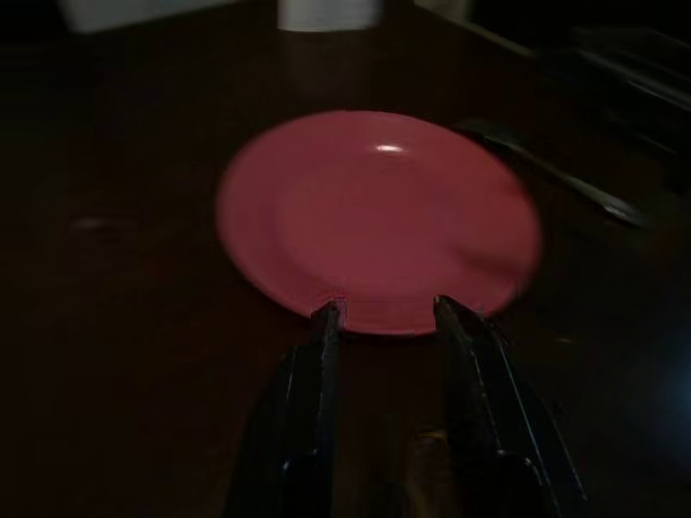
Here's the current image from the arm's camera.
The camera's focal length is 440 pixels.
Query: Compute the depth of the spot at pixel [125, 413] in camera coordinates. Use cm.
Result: 20.6 cm
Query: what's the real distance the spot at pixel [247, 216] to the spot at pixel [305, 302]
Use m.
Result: 0.076 m
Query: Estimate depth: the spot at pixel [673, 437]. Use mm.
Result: 224 mm
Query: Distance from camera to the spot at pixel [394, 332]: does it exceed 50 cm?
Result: no
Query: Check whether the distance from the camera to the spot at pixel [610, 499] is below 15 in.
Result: yes
